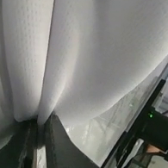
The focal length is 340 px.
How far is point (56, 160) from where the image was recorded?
0.307ft

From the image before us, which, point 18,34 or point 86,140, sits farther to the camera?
point 86,140

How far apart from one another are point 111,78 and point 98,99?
0.040ft

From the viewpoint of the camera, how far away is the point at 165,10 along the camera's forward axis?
0.373ft

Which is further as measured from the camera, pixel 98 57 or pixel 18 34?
pixel 98 57

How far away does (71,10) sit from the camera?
0.113 m

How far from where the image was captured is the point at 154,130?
632mm

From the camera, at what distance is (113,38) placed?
0.123 meters

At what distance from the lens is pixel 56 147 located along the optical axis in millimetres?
104

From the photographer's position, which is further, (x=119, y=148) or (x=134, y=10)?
(x=119, y=148)

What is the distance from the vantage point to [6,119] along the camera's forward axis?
0.128 meters

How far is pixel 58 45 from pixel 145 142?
550 mm

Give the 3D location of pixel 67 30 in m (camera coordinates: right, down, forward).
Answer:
(-0.006, -0.018, 0.117)

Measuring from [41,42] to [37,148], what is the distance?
3.3cm

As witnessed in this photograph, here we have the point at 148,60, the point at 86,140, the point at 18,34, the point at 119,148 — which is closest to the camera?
the point at 18,34

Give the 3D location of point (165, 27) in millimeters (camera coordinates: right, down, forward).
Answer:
(27, -19, 118)

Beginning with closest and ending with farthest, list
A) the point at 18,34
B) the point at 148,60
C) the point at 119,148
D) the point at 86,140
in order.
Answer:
the point at 18,34
the point at 148,60
the point at 86,140
the point at 119,148

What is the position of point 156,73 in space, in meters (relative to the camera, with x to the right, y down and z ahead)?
(0.118, -0.017, 0.578)

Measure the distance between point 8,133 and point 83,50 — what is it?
0.046 m

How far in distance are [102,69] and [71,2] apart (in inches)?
1.25

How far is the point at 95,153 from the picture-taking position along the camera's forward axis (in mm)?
387

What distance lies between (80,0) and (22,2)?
2.7 cm

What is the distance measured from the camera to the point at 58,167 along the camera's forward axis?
0.089 m
